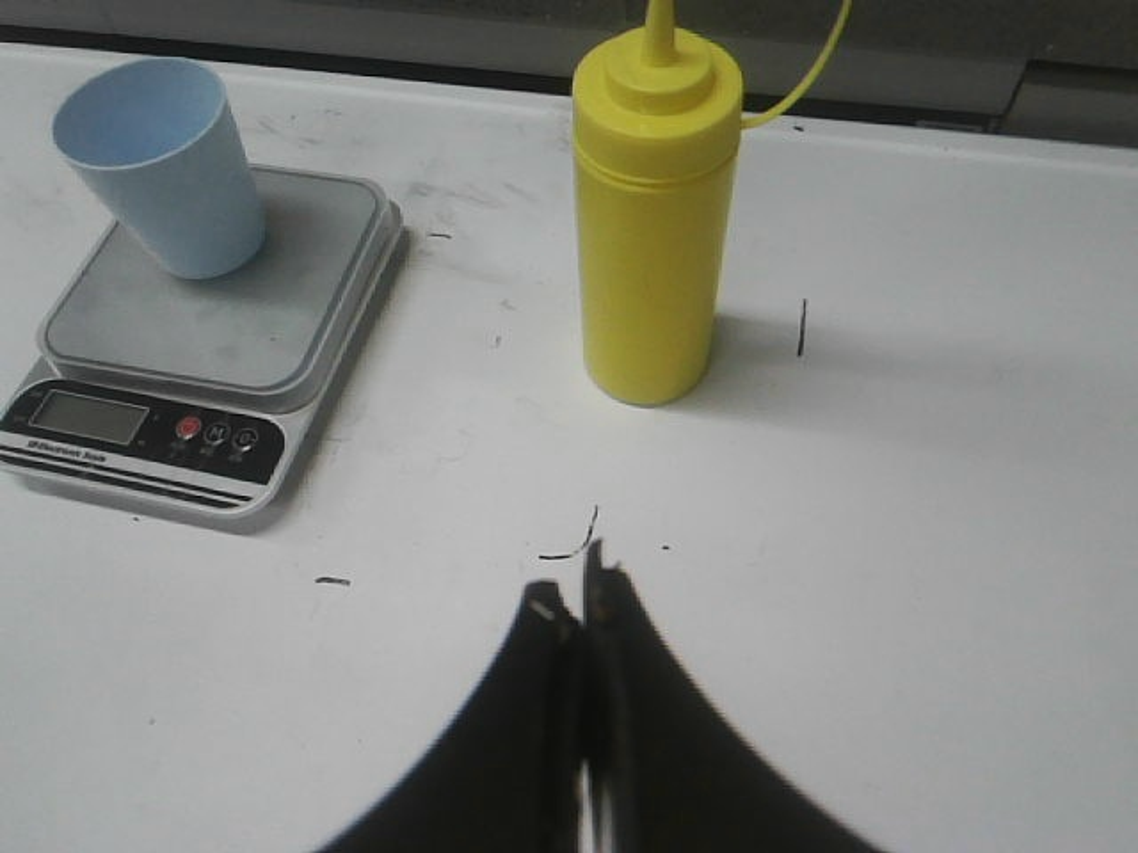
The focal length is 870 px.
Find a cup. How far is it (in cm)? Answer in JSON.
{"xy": [148, 132], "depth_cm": 41.7}
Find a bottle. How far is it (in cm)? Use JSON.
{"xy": [658, 89], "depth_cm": 29.2}
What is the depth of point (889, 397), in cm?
43.0
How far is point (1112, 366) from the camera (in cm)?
43.2
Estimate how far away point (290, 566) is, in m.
0.394
